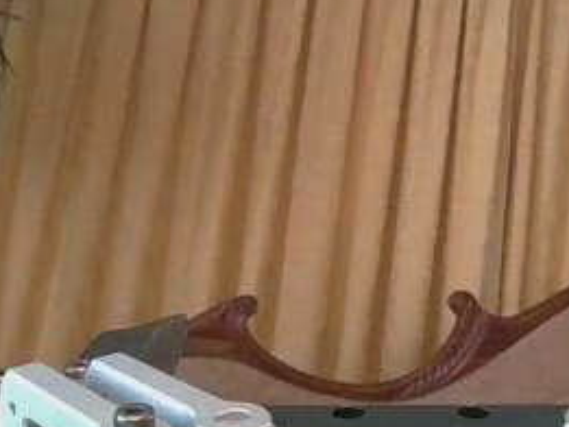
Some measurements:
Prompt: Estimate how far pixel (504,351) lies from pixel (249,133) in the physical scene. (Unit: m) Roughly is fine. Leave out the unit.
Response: 1.05

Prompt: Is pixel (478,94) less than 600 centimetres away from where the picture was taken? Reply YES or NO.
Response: YES

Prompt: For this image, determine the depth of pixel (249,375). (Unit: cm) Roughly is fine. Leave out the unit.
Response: 215

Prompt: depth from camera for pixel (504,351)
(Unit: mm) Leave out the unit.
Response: 2203

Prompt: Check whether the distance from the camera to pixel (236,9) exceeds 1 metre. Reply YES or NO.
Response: YES

